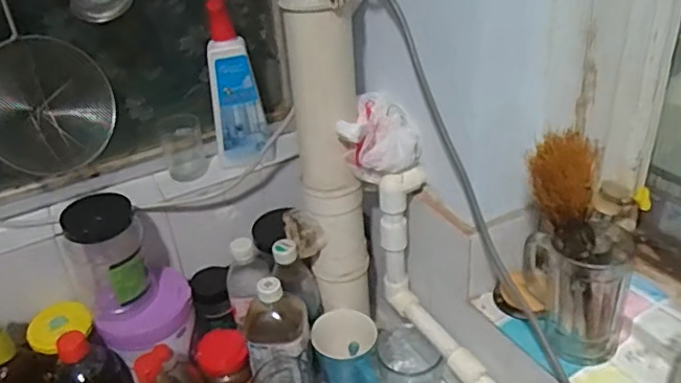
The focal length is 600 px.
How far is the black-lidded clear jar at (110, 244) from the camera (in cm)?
77.3
